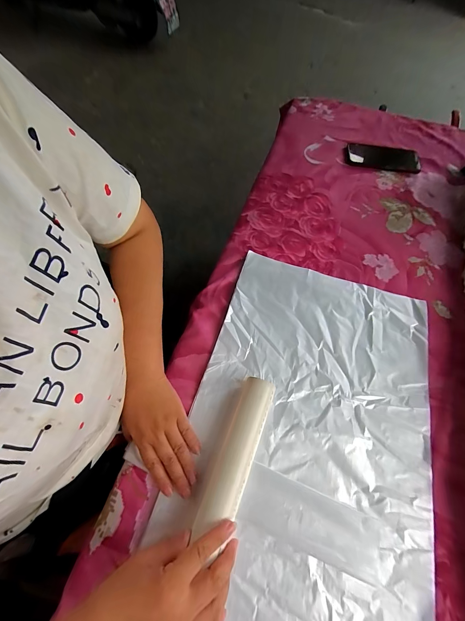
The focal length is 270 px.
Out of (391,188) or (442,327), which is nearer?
(442,327)

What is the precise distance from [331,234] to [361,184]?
0.161m

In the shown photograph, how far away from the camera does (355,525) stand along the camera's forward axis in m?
0.299

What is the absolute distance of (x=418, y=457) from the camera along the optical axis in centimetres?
34.0

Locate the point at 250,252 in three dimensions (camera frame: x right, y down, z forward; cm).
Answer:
(3.3, -10.2, 47.6)

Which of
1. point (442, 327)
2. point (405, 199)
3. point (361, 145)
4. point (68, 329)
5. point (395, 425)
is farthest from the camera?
point (361, 145)

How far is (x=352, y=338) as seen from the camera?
1.362ft

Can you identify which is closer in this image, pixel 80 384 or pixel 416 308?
pixel 80 384

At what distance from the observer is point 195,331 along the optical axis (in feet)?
1.365

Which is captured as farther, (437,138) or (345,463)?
(437,138)

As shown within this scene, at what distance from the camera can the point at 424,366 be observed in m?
0.395

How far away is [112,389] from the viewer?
0.282 m

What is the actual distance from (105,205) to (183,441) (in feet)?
0.932

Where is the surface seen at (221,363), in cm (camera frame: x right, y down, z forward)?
(-1.6, 7.7, 38.7)

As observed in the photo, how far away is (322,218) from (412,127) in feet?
1.276

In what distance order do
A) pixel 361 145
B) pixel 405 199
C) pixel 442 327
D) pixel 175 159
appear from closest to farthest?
pixel 442 327, pixel 405 199, pixel 361 145, pixel 175 159

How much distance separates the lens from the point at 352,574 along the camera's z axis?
27.9cm

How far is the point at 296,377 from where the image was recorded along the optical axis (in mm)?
384

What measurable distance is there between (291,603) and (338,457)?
0.151 metres

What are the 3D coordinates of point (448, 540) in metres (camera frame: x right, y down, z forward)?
(0.245, 0.260, 0.303)

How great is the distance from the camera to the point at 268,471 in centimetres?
32.8

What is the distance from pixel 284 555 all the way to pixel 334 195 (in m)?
0.594

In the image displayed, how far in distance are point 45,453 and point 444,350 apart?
20.60 inches
